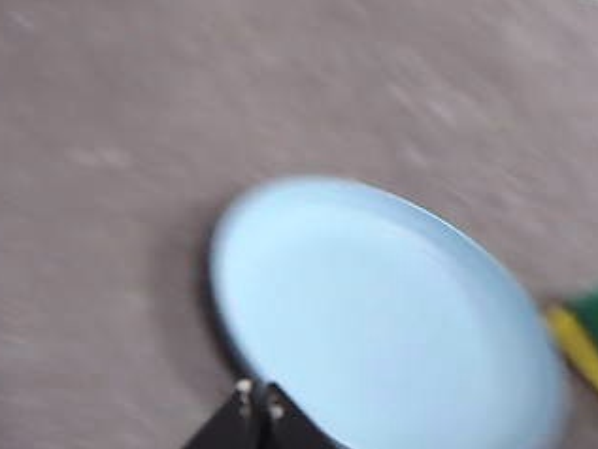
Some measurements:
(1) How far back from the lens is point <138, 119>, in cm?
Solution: 52.7 centimeters
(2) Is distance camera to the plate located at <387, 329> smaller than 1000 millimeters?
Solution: yep
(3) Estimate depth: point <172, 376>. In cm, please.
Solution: 39.1 centimeters
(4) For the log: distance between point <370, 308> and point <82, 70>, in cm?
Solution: 23.7 centimeters
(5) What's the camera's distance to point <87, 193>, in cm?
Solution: 45.7 centimeters
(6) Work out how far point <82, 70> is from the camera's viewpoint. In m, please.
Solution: 0.540 meters
